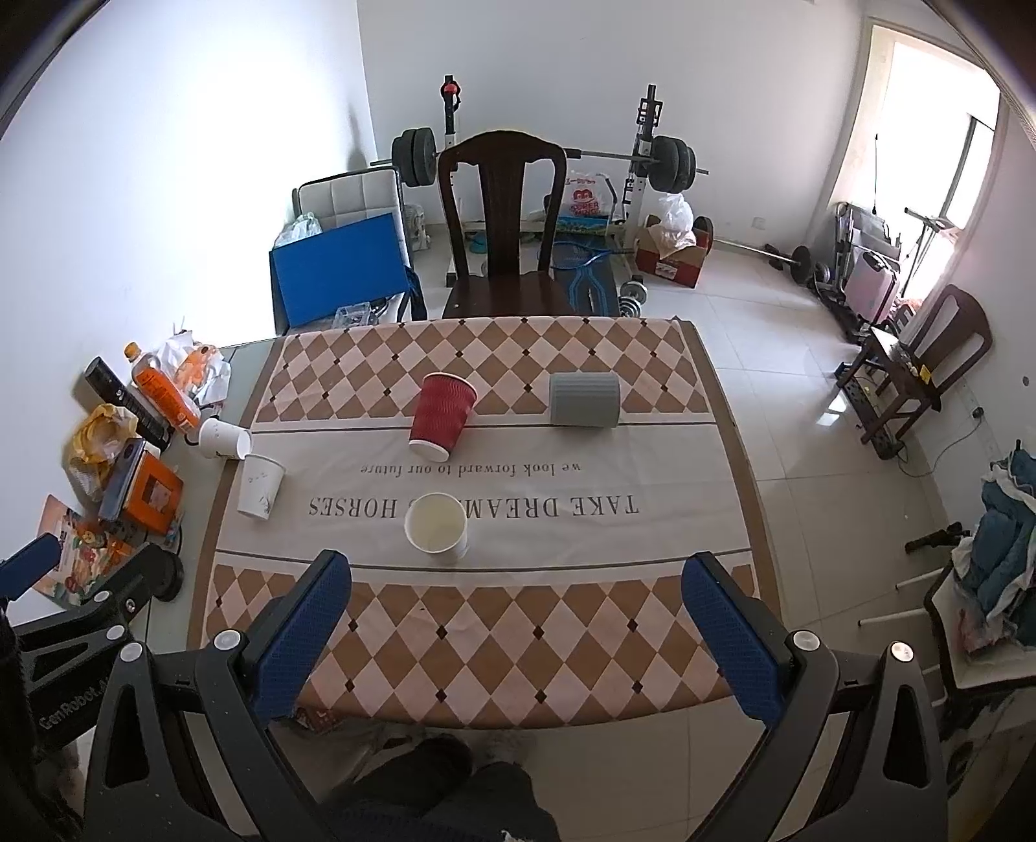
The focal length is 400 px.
- How much is the width of the gray cup?
- 10.2 cm
